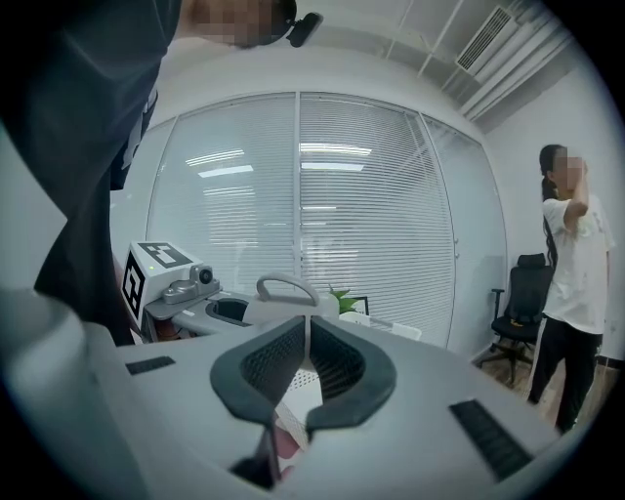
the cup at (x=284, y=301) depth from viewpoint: 14.2 cm
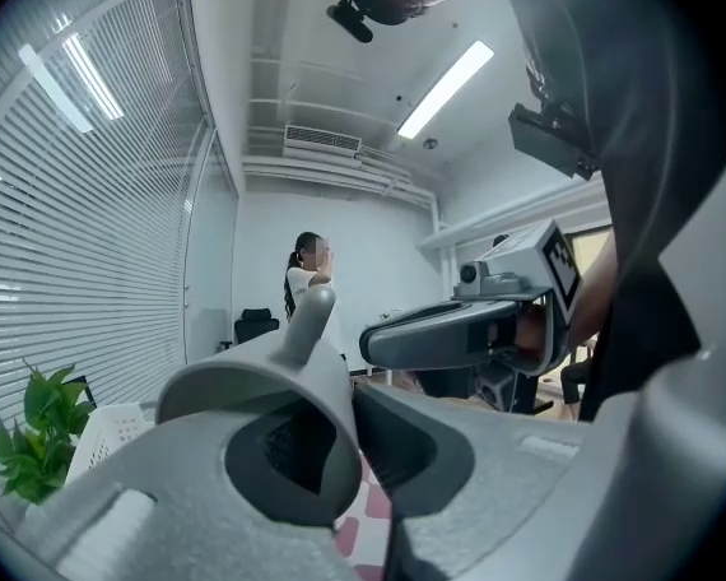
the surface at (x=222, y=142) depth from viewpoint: 110.4 cm
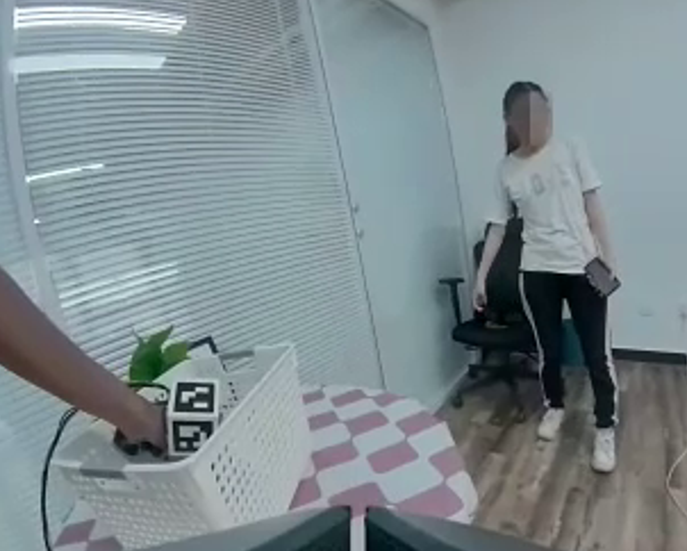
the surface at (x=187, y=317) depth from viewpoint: 92.3 cm
